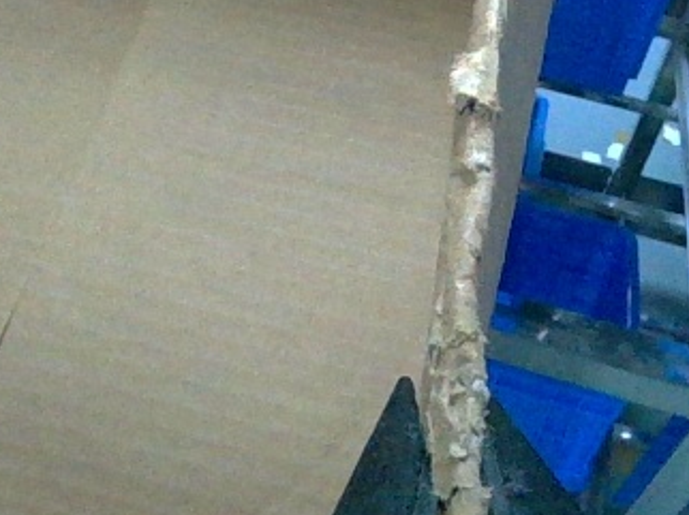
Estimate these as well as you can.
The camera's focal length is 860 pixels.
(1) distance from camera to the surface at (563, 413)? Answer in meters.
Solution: 0.915m
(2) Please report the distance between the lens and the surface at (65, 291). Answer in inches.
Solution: 11.5in
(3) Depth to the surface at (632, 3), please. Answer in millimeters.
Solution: 894mm
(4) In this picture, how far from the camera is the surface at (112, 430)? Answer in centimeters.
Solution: 27.3cm
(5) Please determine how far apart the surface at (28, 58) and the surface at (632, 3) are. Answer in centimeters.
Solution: 73.2cm
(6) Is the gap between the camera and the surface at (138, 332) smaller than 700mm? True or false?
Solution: True
